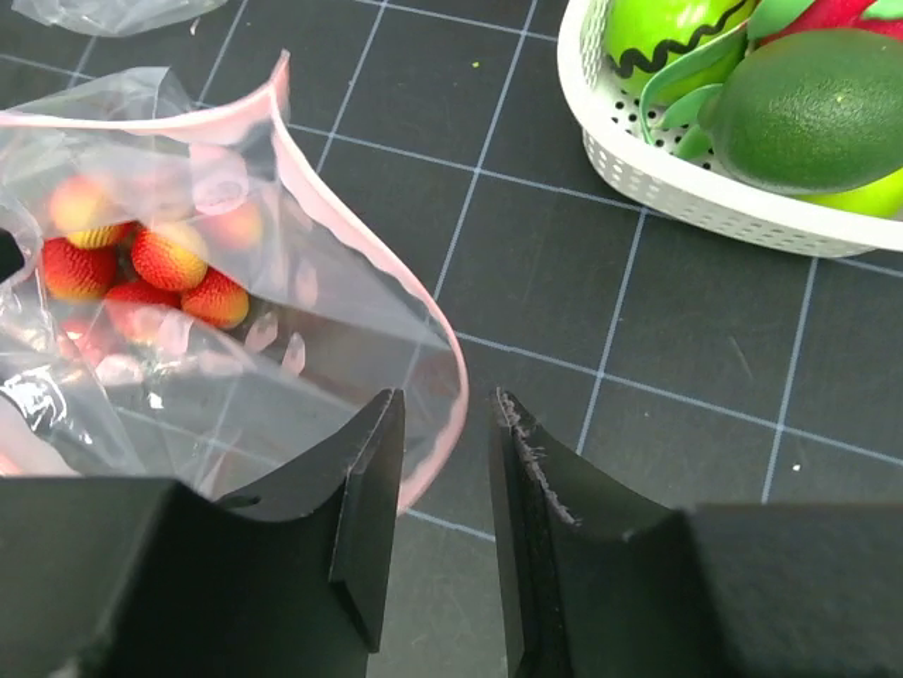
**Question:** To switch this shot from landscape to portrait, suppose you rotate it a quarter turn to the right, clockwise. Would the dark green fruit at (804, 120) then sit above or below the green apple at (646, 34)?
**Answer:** below

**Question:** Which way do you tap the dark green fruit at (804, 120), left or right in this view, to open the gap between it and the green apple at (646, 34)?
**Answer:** right

